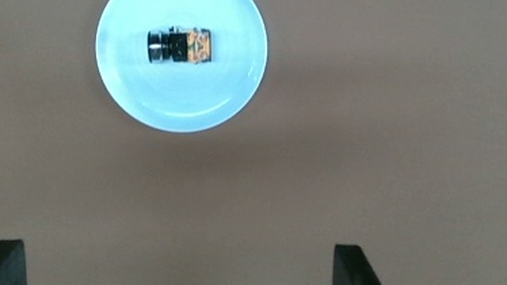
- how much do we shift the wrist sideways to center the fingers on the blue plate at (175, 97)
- Left 0.03 m
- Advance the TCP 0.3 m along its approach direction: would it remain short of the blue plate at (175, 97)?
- Yes
